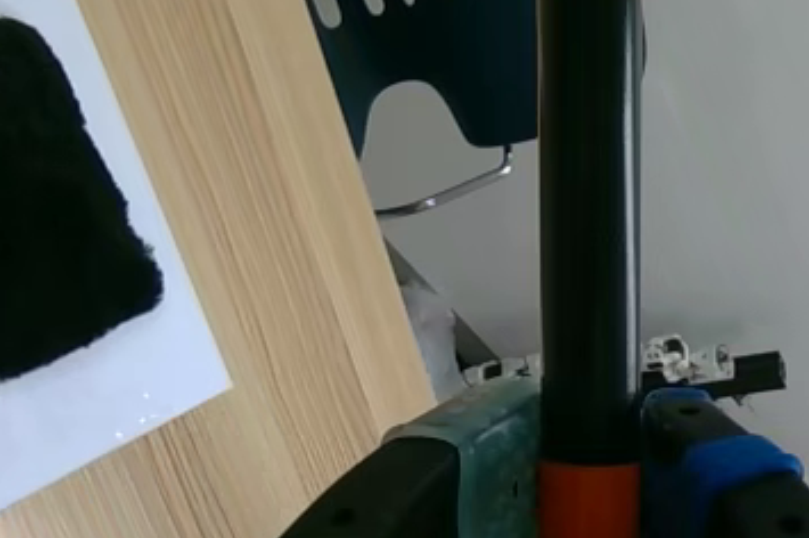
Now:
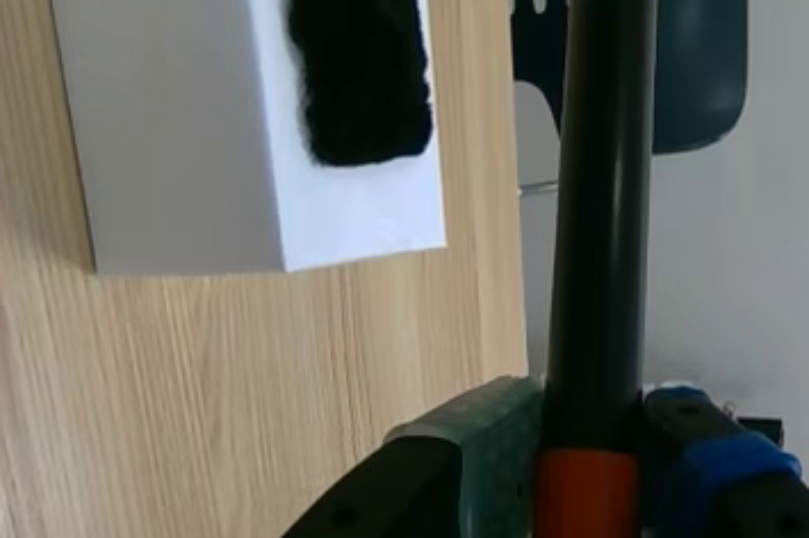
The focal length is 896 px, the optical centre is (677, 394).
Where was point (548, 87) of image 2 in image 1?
[438, 80]
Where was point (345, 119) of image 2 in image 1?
[6, 322]
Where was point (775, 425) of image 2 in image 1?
[773, 357]
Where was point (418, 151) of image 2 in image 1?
[150, 306]
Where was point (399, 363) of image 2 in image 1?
[266, 482]
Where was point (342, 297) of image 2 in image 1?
[167, 442]
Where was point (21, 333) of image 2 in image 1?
out of view
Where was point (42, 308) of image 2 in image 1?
out of view
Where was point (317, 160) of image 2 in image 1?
out of view
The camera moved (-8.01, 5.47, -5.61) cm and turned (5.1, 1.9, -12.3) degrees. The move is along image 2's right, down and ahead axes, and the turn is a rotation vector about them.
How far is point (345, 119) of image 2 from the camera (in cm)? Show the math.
Match in image 1: (6, 322)
Lens distortion: too large to triangulate
Estimated depth ≈ 30.4 cm
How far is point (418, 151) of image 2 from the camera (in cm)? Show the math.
Match in image 1: (150, 306)
Lens distortion: too large to triangulate
Estimated depth ≈ 35.2 cm
